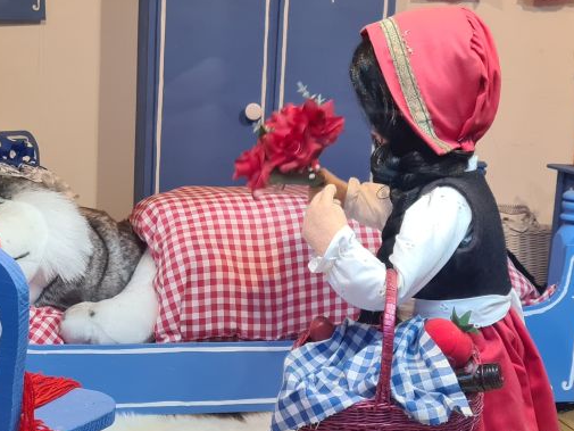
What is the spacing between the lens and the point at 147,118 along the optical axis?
3768 millimetres

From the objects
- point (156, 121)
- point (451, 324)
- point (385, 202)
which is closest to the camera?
point (451, 324)

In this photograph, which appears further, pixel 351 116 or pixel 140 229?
pixel 351 116

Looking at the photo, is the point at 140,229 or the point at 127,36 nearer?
the point at 140,229

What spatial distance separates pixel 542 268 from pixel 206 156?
61.0 inches

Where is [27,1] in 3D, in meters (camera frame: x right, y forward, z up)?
(-1.00, 3.95, 0.83)

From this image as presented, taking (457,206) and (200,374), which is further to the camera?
(200,374)

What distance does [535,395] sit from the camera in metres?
2.02

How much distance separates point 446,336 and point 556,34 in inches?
118

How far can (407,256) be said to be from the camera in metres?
1.76

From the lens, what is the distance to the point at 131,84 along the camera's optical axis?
4.14 m

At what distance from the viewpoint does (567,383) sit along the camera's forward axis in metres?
2.80

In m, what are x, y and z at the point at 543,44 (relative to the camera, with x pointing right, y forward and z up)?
(1.16, 4.38, 0.77)

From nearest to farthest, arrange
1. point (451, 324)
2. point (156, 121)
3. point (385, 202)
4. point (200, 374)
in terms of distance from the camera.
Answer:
point (451, 324) < point (385, 202) < point (200, 374) < point (156, 121)

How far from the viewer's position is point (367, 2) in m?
3.85

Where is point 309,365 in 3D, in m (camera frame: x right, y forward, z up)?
(0.04, 1.80, -0.28)

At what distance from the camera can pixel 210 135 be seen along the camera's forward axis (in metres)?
3.80

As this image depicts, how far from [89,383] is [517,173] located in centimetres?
256

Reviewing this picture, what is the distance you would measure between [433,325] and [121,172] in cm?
266

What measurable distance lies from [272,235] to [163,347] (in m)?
0.43

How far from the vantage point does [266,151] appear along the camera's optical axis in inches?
76.5

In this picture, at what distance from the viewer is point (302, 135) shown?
1.93 metres

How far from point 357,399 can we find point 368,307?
193mm
